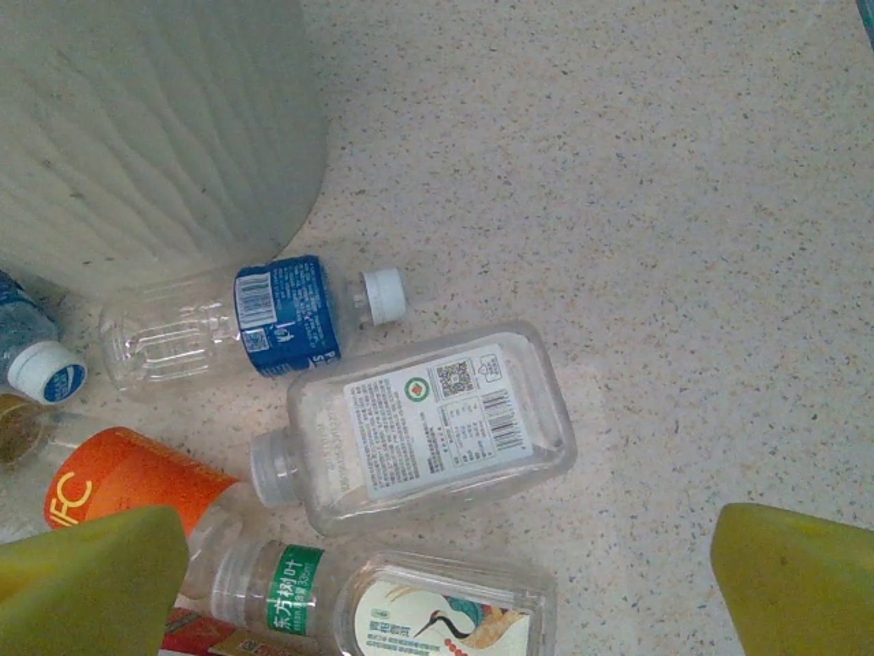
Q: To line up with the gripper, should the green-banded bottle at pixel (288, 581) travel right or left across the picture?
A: Right.
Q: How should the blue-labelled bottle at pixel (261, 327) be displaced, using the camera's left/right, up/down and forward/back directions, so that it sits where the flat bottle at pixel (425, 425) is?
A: Right 8.4 centimeters, then down 5.0 centimeters, then back 0.4 centimeters.
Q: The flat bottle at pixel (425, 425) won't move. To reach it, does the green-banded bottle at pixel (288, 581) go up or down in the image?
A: Up.
